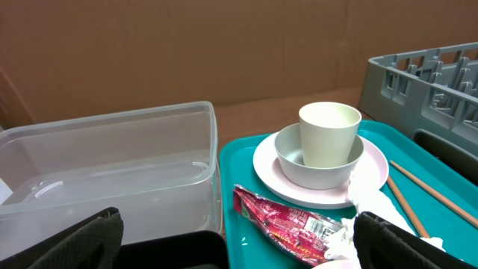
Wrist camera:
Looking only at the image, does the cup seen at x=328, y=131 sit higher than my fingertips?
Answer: yes
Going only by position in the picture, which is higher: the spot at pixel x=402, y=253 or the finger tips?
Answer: the finger tips
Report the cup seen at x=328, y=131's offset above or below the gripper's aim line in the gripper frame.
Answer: down 5 centimetres
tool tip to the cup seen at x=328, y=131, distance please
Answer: about 23 centimetres
